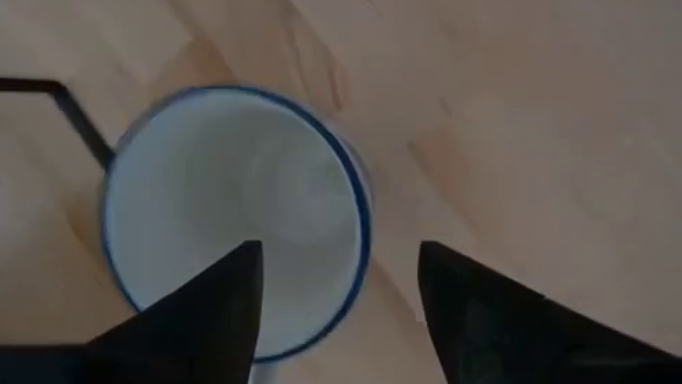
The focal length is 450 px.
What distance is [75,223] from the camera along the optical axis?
26.7 cm

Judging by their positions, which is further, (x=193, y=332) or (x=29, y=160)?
(x=29, y=160)

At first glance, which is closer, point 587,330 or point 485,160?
point 587,330

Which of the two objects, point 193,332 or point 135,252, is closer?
point 193,332

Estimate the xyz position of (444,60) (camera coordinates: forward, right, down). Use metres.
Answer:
(0.222, 0.050, -0.064)

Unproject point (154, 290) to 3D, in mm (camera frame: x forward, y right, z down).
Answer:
(147, -63, 33)

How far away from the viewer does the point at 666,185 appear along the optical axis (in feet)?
0.71

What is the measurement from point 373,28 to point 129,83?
141 mm

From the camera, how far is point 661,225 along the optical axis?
22.0 cm

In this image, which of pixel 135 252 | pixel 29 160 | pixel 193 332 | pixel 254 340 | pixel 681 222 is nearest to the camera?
pixel 193 332

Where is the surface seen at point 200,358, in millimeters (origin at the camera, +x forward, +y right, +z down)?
(60, -19, 23)

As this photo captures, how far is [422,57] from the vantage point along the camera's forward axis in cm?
22.4

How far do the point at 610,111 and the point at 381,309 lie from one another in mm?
147

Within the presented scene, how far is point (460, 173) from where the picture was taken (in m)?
0.23

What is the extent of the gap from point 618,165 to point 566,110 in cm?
3.6

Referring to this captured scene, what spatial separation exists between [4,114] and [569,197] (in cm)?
32.5

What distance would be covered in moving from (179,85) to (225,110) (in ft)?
0.35

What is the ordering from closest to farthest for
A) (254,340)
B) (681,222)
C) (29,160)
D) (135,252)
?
(254,340)
(135,252)
(681,222)
(29,160)

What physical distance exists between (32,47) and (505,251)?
292 mm

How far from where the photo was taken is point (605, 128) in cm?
21.6

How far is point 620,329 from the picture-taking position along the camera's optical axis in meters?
0.23

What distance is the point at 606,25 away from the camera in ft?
0.69

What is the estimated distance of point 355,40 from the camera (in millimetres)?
227
